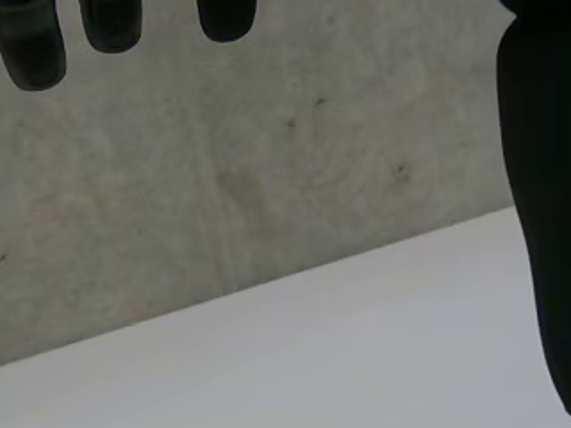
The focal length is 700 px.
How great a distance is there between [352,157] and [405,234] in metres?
0.11

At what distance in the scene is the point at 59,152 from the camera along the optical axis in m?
0.66

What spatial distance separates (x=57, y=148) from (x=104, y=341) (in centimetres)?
18.7

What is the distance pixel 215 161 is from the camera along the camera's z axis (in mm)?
711

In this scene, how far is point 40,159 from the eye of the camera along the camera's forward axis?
2.138ft

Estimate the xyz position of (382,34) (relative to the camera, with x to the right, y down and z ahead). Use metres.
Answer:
(0.100, -0.184, 0.761)

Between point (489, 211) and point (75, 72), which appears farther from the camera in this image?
point (489, 211)

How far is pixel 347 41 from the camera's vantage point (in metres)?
0.75

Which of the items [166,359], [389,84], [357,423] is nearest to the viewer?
[357,423]

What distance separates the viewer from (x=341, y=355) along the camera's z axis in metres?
0.52

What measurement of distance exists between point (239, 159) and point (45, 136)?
18.9 cm

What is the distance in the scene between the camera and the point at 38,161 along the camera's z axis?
0.65m

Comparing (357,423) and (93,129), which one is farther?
(93,129)

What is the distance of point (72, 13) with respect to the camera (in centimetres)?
65.0

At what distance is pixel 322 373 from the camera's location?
0.50 metres

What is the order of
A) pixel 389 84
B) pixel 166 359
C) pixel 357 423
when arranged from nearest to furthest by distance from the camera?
pixel 357 423
pixel 166 359
pixel 389 84

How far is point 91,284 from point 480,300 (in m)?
0.36

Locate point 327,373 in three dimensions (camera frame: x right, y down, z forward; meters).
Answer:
(0.030, 0.116, 0.499)

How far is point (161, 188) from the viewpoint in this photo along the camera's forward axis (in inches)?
27.33

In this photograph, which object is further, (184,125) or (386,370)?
(184,125)

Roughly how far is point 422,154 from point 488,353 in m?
0.35

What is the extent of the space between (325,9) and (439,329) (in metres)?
0.36

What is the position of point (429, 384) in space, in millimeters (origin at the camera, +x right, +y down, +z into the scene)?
(94, 112, 454)
